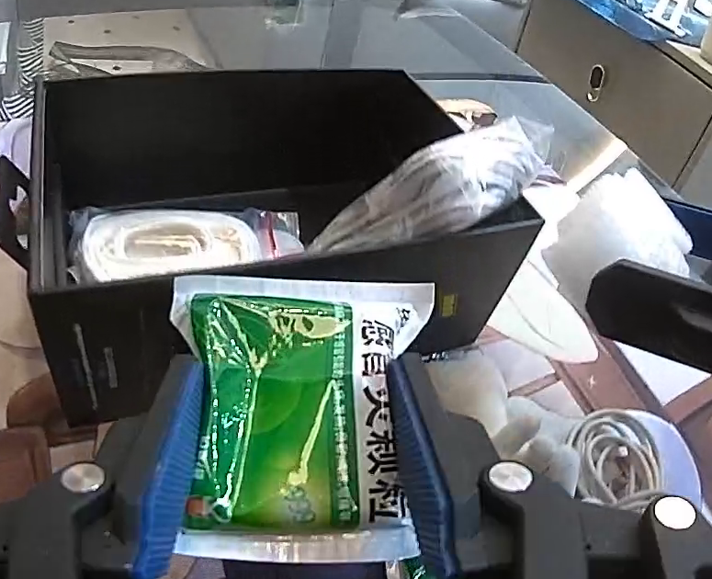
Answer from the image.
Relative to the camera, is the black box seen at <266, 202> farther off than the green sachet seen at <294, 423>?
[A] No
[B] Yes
B
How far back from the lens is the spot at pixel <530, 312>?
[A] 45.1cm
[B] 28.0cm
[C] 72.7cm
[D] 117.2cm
B
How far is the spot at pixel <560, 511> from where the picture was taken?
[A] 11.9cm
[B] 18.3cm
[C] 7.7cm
C
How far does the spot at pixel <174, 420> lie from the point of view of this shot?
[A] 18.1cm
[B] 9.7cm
B
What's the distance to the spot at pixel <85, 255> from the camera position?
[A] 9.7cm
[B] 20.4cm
B
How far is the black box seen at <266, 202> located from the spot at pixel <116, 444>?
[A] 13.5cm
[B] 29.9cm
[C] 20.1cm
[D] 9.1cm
C
